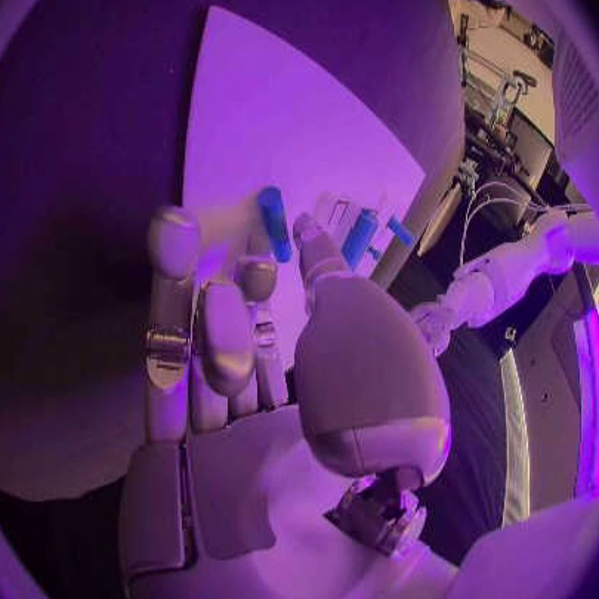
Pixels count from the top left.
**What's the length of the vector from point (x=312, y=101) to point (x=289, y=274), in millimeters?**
Best guess: 122 mm.

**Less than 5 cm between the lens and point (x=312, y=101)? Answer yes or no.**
No.

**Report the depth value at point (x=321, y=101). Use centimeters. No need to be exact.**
The depth is 10 cm.

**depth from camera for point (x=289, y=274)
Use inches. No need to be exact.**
7 in, roughly.

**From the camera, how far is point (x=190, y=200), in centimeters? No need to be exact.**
9 cm, roughly.

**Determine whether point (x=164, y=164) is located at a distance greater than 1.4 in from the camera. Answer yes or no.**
Yes.

